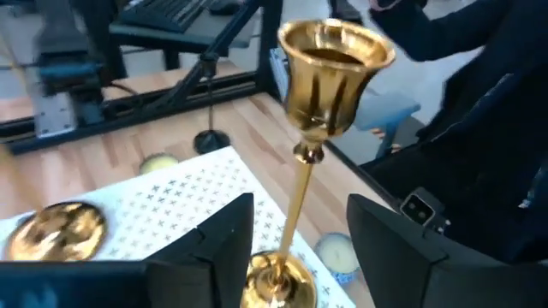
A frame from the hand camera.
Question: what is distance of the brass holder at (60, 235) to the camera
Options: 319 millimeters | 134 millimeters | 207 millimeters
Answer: 207 millimeters

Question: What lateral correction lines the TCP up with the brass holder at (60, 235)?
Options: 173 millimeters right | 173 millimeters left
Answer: 173 millimeters left

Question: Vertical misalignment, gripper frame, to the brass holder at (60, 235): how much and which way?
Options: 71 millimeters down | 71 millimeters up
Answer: 71 millimeters down

